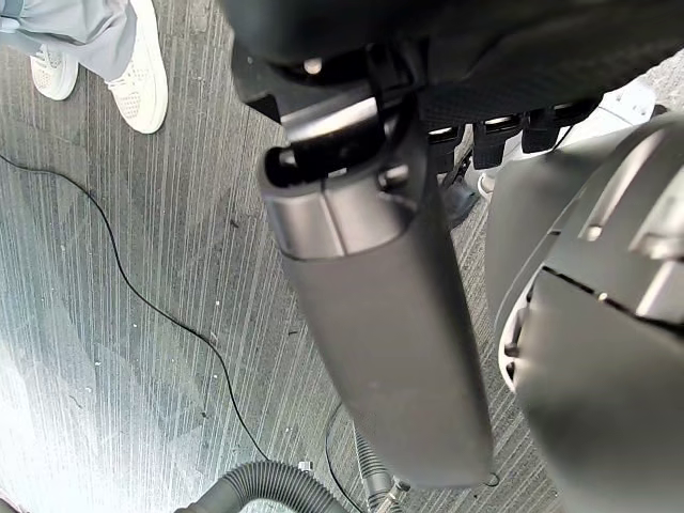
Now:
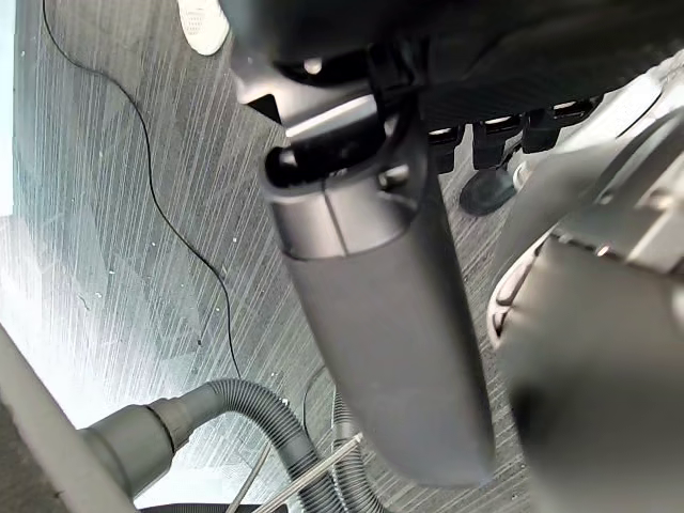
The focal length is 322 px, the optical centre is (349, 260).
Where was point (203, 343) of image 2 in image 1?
[208, 414]
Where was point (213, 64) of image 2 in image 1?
[159, 141]
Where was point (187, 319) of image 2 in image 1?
[186, 393]
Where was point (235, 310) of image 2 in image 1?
[234, 373]
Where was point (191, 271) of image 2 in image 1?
[180, 344]
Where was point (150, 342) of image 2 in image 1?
[152, 426]
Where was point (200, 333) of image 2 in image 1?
[202, 405]
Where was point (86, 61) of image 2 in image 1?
[29, 162]
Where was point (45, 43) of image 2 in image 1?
out of view
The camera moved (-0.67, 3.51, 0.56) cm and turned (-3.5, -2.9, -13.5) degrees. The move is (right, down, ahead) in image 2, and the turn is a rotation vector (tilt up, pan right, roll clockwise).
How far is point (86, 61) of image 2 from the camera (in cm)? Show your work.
Match in image 1: (29, 162)
Lens distortion: small
With the camera's turn undone = (29, 162) rotated by (3.5, 2.9, 13.5) degrees = (84, 76)
Parallax in y = 76 - 61 = 15 px
Pixels from centre = 76 - 260 = -184 px
Depth = (focal length * move down - pixels from centre * move ahead) / parallax = (322 * 3.51 - (-184) * 0.56) / 15 = (1130.22 - (-103.04)) / 15 = 1233.26 / 15 = 82.2 cm
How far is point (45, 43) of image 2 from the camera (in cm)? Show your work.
Match in image 1: out of view, so can't triangulate
Estimated depth: about 87.5 cm
